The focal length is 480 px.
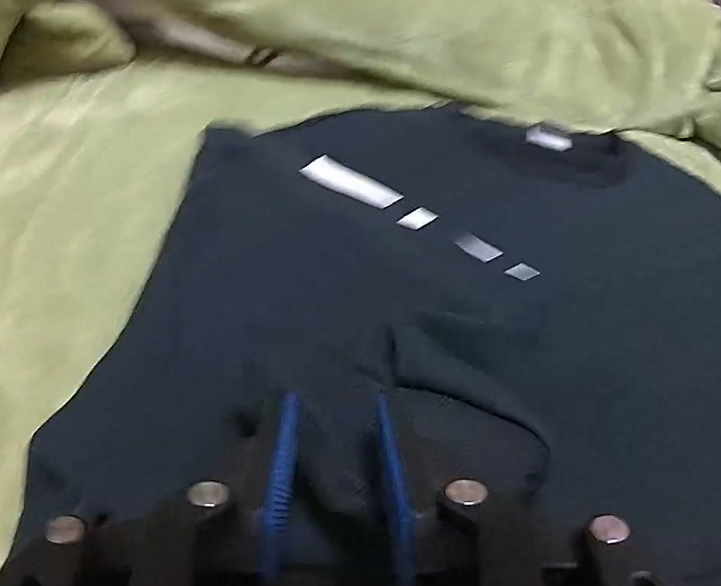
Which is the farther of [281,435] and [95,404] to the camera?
[95,404]

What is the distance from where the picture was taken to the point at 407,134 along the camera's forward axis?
34.3cm

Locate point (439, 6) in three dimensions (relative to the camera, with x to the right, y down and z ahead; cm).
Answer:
(7.8, -26.9, 38.6)

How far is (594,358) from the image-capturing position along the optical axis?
0.213 m

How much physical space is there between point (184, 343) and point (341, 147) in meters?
0.192

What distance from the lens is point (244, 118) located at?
0.362 m

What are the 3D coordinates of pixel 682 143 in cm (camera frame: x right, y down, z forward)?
(35.9, -16.2, 42.1)

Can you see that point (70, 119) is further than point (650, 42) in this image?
No

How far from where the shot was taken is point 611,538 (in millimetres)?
62

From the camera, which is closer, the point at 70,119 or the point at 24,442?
the point at 24,442

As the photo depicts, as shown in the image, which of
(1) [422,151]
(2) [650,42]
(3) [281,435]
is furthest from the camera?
(2) [650,42]

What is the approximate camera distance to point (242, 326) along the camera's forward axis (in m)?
0.204

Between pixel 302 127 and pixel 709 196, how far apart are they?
377mm

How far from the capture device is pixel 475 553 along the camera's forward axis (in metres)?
0.063

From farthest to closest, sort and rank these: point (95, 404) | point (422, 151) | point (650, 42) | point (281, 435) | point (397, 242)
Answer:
point (650, 42) → point (422, 151) → point (397, 242) → point (95, 404) → point (281, 435)

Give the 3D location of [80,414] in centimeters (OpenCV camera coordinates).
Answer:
(-11.7, 5.2, 17.0)

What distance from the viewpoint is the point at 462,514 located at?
0.229ft

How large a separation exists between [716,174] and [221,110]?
506 millimetres

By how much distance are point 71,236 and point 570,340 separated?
0.976 feet

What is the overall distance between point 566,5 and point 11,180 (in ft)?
1.862

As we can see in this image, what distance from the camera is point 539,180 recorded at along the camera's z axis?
12.86 inches

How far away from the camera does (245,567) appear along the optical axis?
61mm

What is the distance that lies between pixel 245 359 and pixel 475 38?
14.61 inches
